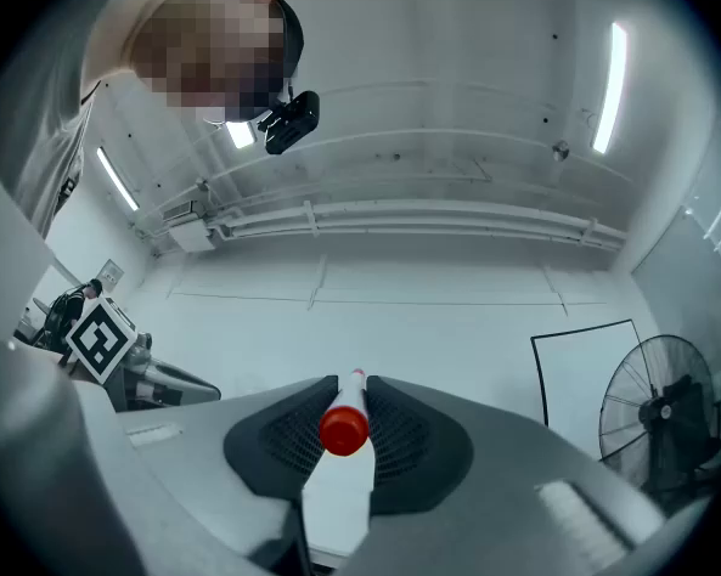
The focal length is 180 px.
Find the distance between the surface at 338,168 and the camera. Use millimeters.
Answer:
2049 millimeters.
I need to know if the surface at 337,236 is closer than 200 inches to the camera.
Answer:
Yes.
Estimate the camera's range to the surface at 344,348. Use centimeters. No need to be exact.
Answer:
137 centimeters.
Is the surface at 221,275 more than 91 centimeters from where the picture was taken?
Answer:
Yes.
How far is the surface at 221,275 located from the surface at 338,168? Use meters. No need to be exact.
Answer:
2.10 meters.
